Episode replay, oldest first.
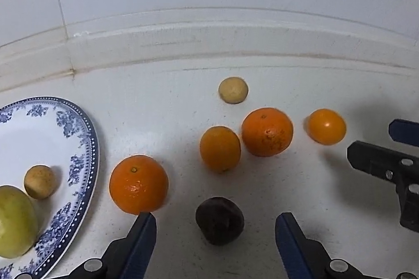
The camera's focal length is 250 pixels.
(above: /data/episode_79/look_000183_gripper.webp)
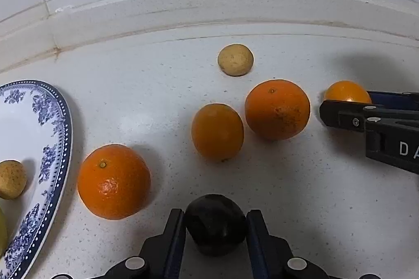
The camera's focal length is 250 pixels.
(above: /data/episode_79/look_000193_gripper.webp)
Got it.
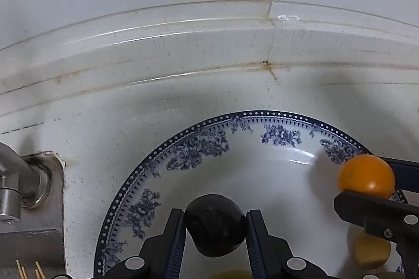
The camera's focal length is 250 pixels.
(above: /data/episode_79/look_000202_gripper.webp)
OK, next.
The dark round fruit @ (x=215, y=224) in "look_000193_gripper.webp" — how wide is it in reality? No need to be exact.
1 inch

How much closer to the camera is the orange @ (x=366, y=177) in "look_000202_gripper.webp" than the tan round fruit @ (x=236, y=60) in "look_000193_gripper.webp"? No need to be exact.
3 inches

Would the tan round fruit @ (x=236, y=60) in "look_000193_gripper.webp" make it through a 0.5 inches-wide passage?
Nope

